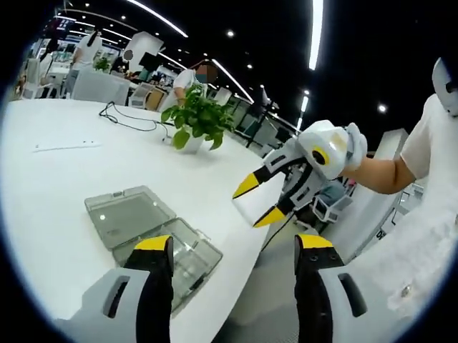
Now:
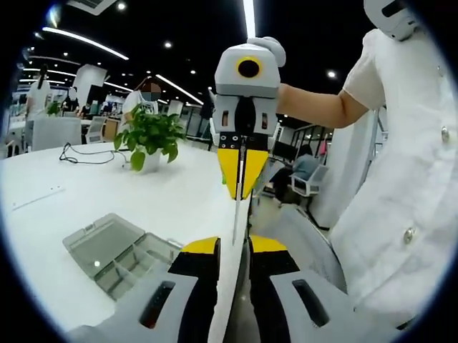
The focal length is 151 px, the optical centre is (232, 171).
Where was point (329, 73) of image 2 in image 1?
[380, 107]
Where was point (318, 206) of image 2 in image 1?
[331, 235]
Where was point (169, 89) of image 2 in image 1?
[221, 76]
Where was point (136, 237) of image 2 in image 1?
[165, 218]
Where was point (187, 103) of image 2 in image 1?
[236, 95]
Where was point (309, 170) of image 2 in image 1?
[334, 197]
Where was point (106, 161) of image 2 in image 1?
[147, 129]
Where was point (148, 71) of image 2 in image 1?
[205, 54]
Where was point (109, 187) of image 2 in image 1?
[146, 157]
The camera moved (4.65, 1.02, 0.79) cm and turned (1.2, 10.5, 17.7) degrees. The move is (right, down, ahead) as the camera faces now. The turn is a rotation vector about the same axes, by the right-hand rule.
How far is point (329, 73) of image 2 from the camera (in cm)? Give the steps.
Match in image 1: (380, 107)
Lens distortion: too large to triangulate
Depth: about 221.0 cm
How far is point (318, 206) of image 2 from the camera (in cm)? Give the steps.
Match in image 1: (331, 235)
Lens distortion: too large to triangulate
Depth: about 222.4 cm
